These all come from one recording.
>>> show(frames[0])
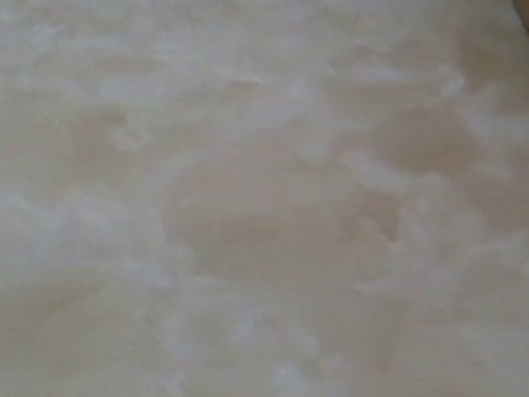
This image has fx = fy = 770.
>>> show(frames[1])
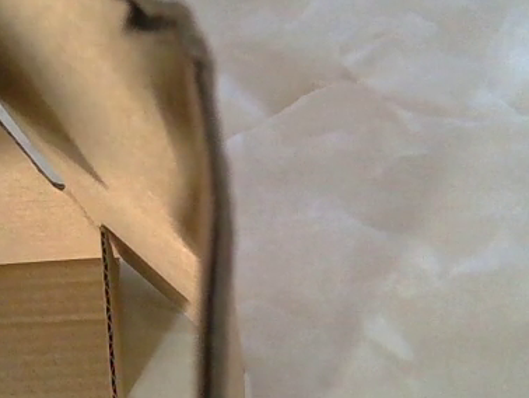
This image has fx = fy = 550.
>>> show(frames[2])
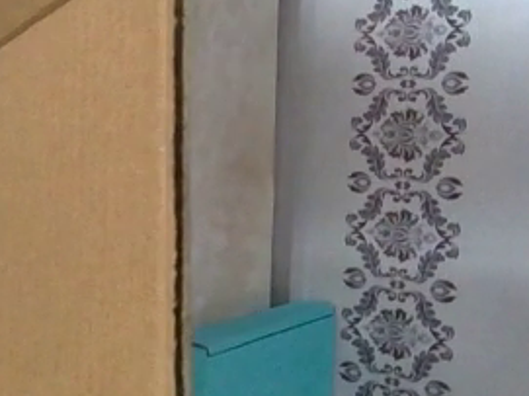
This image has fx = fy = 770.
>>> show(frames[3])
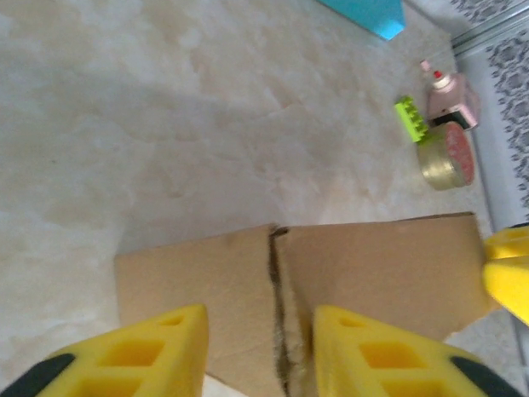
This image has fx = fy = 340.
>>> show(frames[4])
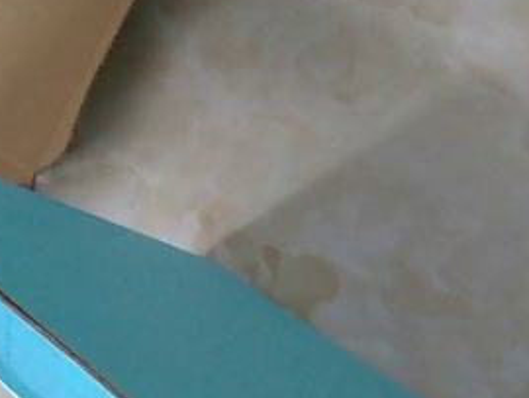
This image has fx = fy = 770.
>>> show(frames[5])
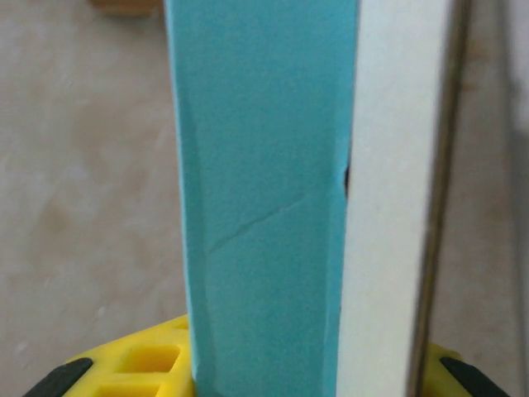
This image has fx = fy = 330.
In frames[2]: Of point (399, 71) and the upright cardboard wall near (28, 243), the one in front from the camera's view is the upright cardboard wall near (28, 243).
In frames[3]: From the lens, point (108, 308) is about 199 millimetres away.
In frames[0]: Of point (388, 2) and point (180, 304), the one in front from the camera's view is point (180, 304).
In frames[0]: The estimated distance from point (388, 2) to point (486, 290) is 159 millimetres.
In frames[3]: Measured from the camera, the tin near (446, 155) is 466 millimetres away.
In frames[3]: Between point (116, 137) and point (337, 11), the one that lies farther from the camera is point (337, 11).
